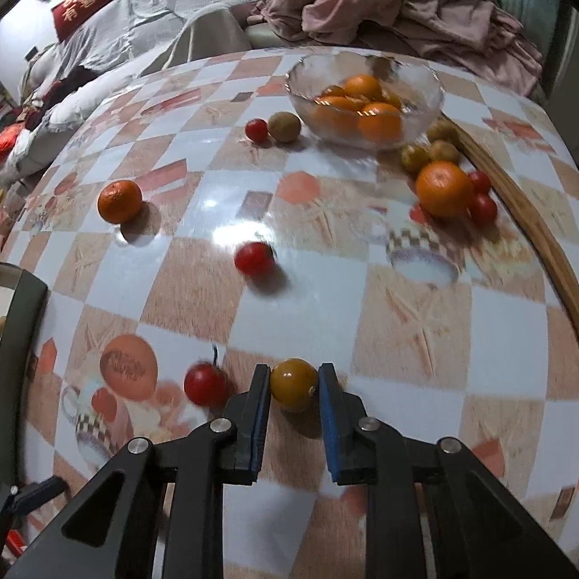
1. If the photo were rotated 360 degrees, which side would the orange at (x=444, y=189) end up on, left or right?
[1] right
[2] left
[1]
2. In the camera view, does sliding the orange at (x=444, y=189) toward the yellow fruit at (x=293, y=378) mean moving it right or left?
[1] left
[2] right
[1]
